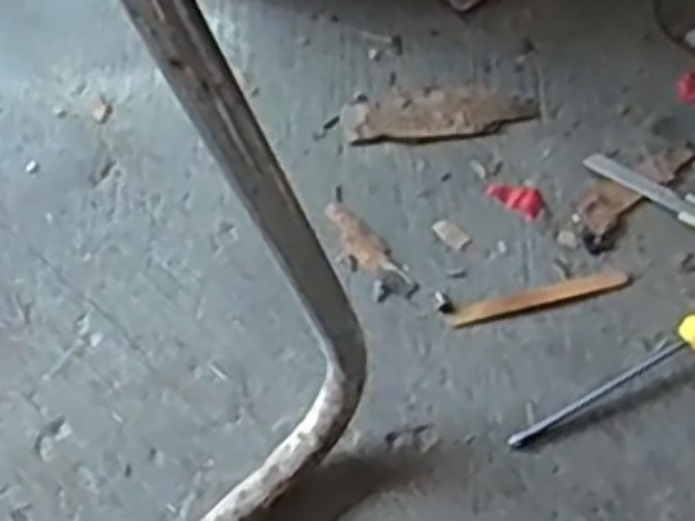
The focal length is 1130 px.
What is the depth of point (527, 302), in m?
0.664
